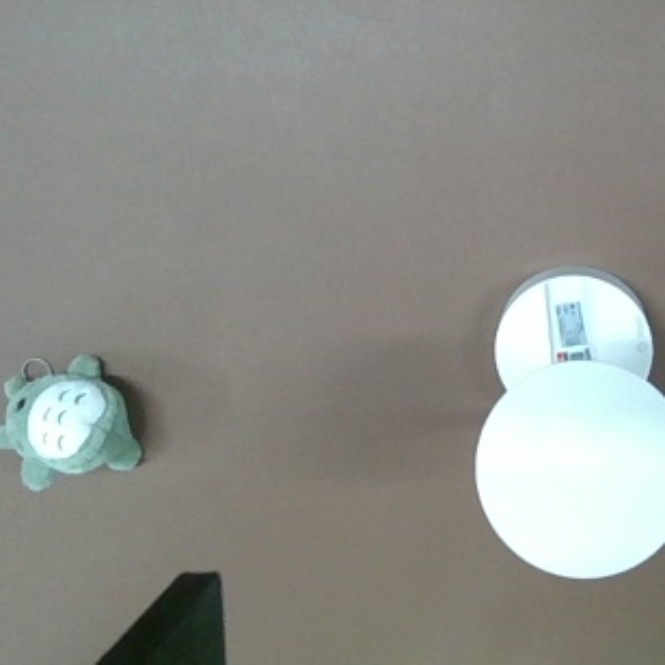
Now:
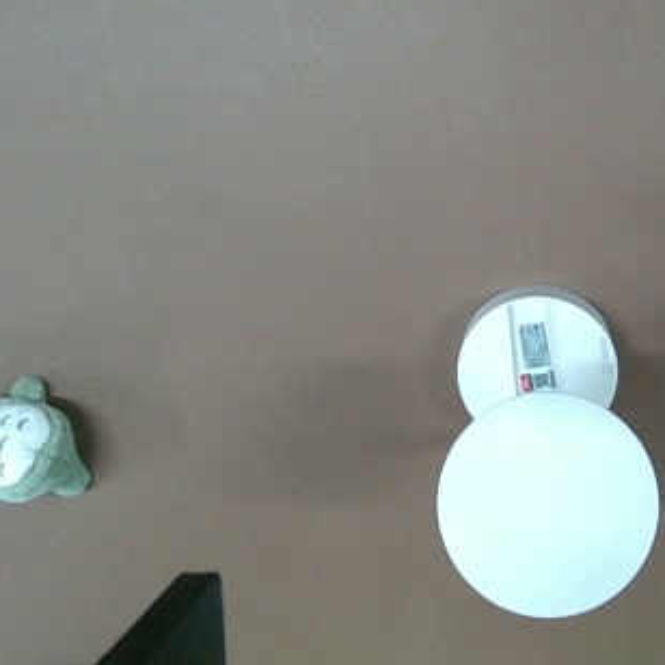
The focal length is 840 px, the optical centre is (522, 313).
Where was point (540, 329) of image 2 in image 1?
[576, 308]
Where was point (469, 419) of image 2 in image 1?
[504, 391]
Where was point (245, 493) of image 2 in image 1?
[289, 469]
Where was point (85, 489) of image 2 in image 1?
[137, 463]
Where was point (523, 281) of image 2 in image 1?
[559, 262]
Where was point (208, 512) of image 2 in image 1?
[253, 488]
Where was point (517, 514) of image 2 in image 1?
[553, 478]
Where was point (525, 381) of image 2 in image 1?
[561, 358]
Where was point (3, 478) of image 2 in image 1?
[61, 450]
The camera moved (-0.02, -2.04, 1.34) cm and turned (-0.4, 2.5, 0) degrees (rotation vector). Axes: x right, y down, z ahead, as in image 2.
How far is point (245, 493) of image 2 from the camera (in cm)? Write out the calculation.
Same point in image 1: (289, 469)
Lens distortion: small
With the camera's turn undone = (289, 469) rotated by (0.4, -2.5, 0) degrees = (249, 465)
Disparity in y = 465 − 493 = -28 px
Pixels from centre = 465 − 313 = 152 px
Depth = (focal length × move down − pixels from centre × move ahead) / disparity = (840 × (-2.04) − 152 × 1.34) / (-28) = (-1713.6 − 203.68) / (-28) = -1917.28 / (-28) = 68.5 cm
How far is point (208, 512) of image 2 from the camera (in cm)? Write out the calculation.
Same point in image 1: (253, 488)
Lens distortion: small
With the camera's turn undone = (253, 488) rotated by (0.4, -2.5, 0) degrees = (212, 484)
Disparity in y = 484 − 512 = -28 px
Pixels from centre = 484 − 313 = 171 px
Depth = (focal length × move down − pixels from centre × move ahead) / disparity = (840 × (-2.04) − 171 × 1.34) / (-28) = (-1713.6 − 229.14) / (-28) = -1942.74 / (-28) = 69.4 cm
